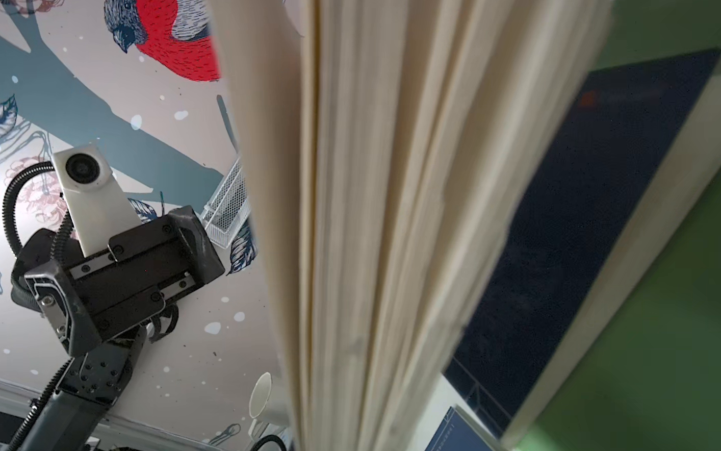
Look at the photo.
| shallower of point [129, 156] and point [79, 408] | Point [79, 408]. |
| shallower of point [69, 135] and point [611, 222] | Point [611, 222]. |
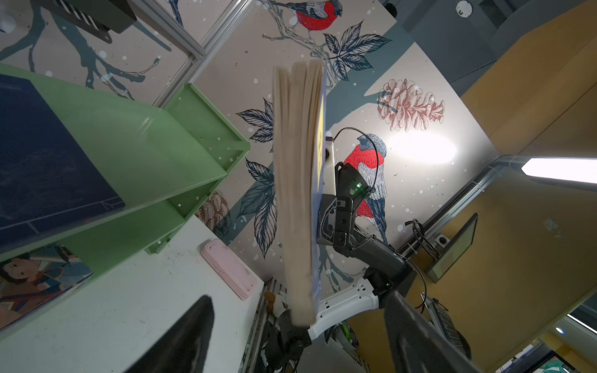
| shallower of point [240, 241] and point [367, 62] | Point [367, 62]. |
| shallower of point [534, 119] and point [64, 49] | Point [64, 49]. |
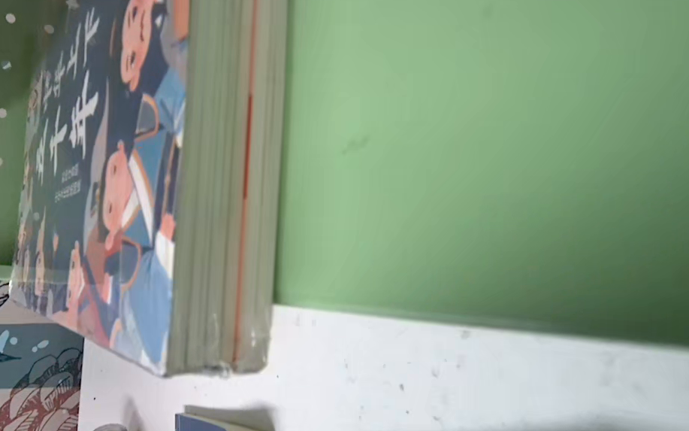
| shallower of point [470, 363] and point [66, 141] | Point [66, 141]. |
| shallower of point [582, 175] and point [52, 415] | Point [582, 175]. |
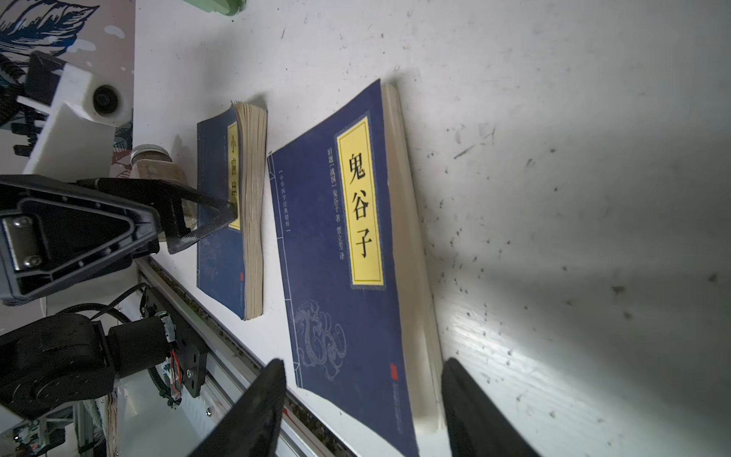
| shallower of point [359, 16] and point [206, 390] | Point [359, 16]. |
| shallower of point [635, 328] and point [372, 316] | Point [635, 328]. |
